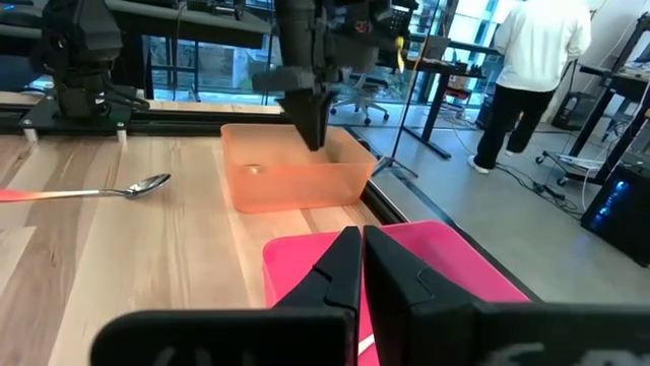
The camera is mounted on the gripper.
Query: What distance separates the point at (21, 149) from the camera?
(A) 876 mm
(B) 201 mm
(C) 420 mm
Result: C
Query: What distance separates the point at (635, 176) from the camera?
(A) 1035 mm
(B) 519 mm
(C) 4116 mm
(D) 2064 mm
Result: D
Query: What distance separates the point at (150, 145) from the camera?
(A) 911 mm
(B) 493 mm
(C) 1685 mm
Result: B
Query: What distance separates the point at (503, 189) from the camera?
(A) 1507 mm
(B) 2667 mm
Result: B
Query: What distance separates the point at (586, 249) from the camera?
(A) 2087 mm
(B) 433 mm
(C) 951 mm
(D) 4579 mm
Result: A
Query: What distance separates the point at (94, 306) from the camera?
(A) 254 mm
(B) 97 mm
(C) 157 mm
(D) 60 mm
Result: A
